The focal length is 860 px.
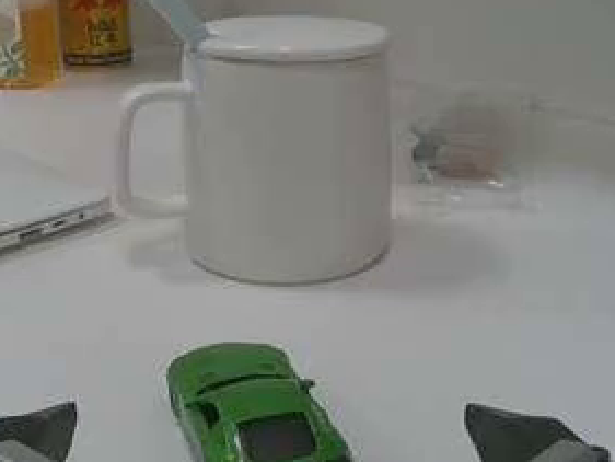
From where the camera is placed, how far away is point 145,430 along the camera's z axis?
254 millimetres

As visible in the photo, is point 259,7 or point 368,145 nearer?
point 368,145

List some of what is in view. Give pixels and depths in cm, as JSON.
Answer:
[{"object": "mug", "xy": [292, 145], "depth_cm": 32.9}, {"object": "green toy car", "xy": [259, 419], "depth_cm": 22.0}]

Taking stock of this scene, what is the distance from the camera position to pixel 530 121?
55.9cm

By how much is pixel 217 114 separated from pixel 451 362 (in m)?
0.127

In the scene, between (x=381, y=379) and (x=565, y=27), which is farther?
(x=565, y=27)

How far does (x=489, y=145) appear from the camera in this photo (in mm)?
483

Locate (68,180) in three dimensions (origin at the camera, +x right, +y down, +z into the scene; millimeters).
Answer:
(-122, -26, 430)

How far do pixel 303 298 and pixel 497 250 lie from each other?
0.098 m

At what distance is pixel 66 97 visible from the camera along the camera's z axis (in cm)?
66.6

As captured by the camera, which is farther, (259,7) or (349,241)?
(259,7)

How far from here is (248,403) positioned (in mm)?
226

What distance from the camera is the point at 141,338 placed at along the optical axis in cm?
30.7

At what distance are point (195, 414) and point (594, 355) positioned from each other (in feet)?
0.476

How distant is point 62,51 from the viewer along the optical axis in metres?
0.744

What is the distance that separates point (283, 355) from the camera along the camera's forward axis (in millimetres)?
260

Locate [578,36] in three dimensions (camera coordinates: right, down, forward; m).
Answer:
(0.179, -0.130, 0.585)

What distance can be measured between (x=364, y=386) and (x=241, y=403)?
65mm
